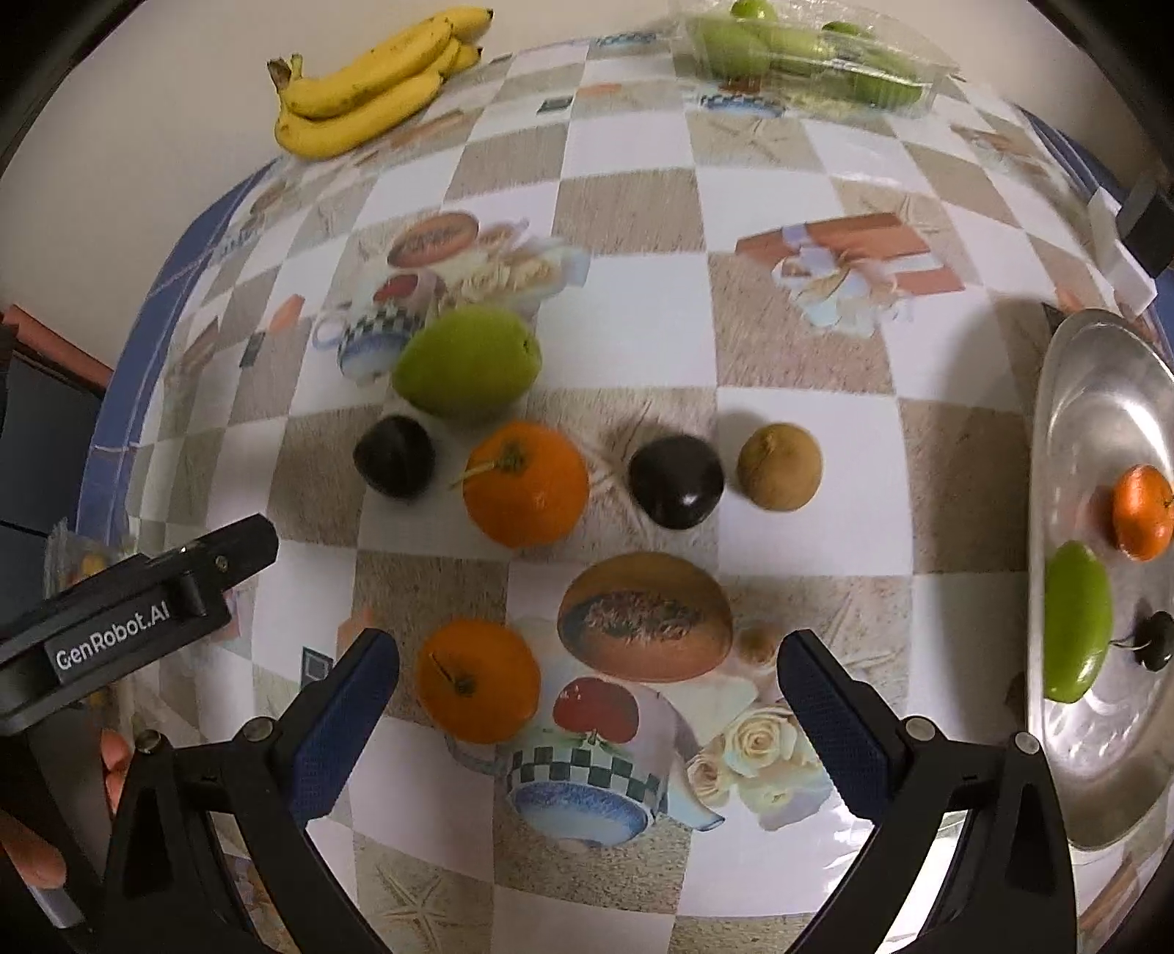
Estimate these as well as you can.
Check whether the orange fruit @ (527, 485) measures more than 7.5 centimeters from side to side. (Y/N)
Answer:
N
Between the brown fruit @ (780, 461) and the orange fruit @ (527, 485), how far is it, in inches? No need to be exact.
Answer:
3 inches
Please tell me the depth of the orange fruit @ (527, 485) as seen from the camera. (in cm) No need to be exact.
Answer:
12 centimeters
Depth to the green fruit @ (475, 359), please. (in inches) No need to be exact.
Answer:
5 inches
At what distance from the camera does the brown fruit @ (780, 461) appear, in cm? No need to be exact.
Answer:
11 centimeters
